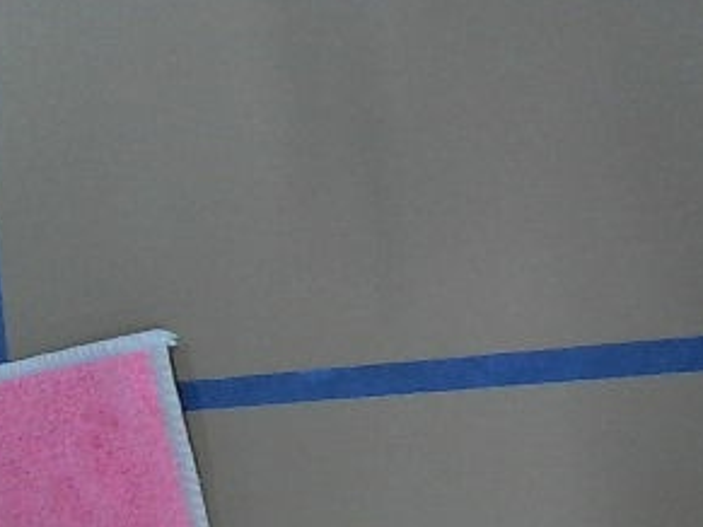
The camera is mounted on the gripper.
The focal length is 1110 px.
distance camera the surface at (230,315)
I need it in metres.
0.373 metres.
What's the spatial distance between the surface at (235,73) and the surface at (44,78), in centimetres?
7.7 centimetres.
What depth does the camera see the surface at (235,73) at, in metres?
0.372 metres.
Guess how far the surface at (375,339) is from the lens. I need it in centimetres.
34.9 centimetres.
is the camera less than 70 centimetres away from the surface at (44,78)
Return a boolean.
True
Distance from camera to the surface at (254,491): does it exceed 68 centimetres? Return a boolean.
False
